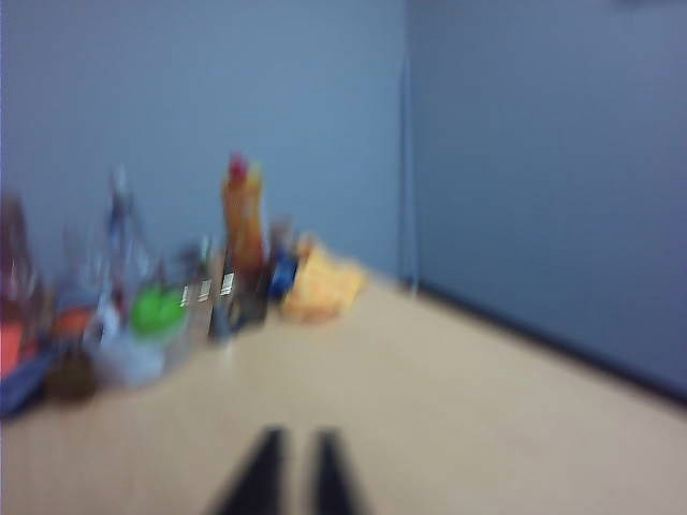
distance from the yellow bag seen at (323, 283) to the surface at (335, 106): 1.5 m
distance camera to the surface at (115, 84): 1.7 m
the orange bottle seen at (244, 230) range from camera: 0.9 m
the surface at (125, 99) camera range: 1.7 m
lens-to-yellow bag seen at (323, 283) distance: 0.9 m
